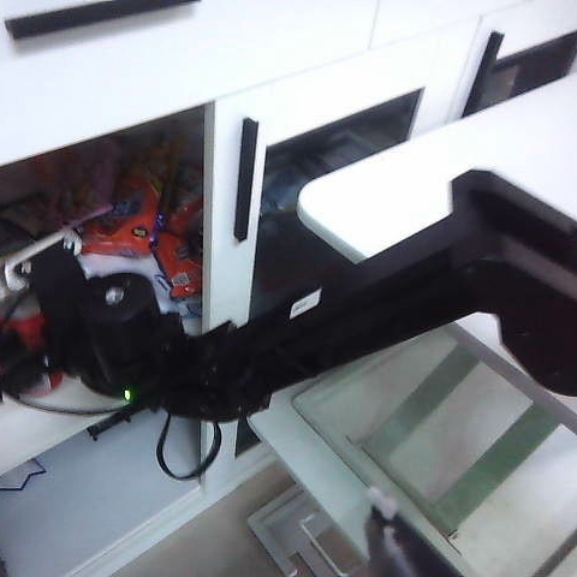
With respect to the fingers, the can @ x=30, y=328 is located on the left.
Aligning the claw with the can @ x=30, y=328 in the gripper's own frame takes 15.5 centimeters to the left and 19.0 centimeters down.
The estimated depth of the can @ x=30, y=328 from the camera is 49.4 centimeters.
